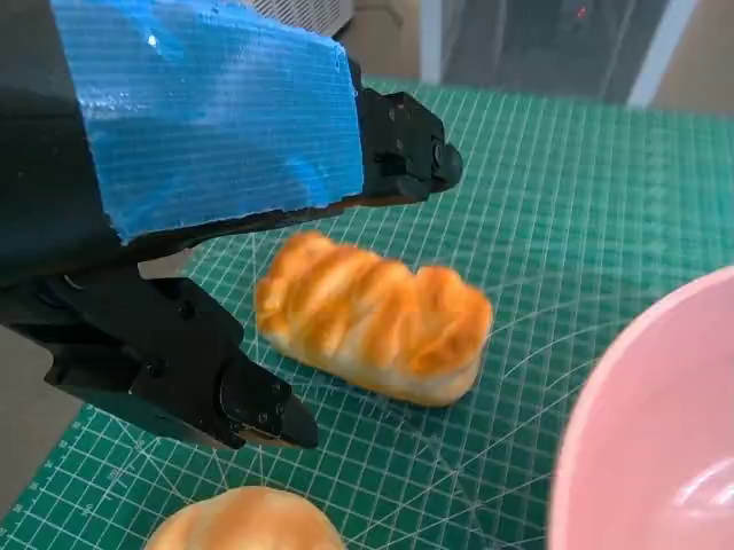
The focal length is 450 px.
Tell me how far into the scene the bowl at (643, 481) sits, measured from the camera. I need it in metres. About 0.169 m.
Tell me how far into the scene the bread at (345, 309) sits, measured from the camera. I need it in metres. About 0.201 m.
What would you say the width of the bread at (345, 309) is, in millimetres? roughly 59 mm
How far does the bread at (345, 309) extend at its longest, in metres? I'd put the bread at (345, 309) at 0.109 m.
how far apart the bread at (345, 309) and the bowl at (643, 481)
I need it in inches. About 5.3 in apart.
